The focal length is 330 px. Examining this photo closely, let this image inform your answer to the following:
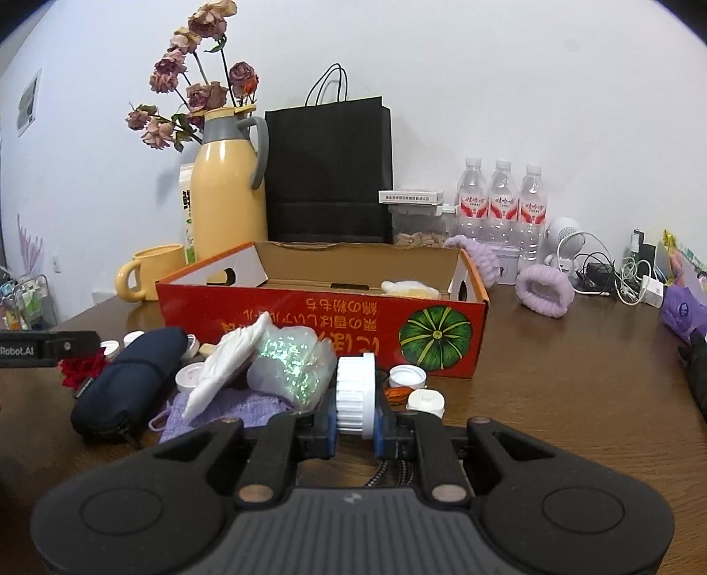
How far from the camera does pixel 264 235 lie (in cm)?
55.4

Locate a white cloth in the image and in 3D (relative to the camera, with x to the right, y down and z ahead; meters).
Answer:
(230, 367), at (-0.078, 0.031, 0.197)

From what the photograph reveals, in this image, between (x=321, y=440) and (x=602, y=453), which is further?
(x=602, y=453)

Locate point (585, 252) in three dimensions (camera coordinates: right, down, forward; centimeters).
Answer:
(48.4, -13.9, 55.4)

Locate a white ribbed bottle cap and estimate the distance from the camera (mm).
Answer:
(355, 393), 117 mm

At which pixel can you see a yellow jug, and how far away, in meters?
[227,199], 0.480 meters

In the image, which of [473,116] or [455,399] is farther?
[473,116]

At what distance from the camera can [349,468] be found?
0.596 feet

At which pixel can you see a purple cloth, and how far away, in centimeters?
(230,408), 21.2 centimeters

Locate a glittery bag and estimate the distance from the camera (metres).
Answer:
[291, 367], 0.213 metres

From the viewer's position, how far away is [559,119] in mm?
488

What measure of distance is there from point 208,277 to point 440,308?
0.958 ft

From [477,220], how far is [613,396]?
0.44m

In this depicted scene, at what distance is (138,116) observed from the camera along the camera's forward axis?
1.744ft

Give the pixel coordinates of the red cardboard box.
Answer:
(322, 327)

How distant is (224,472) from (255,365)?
0.15 meters

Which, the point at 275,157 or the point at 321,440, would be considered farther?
the point at 275,157

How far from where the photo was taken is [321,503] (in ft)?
0.17

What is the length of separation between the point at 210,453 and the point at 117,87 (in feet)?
4.25

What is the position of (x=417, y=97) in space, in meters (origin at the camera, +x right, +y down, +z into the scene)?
(0.131, -0.455, 0.556)

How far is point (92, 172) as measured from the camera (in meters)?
0.84

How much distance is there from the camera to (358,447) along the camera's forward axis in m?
0.20

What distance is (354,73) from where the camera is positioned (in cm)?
56.4
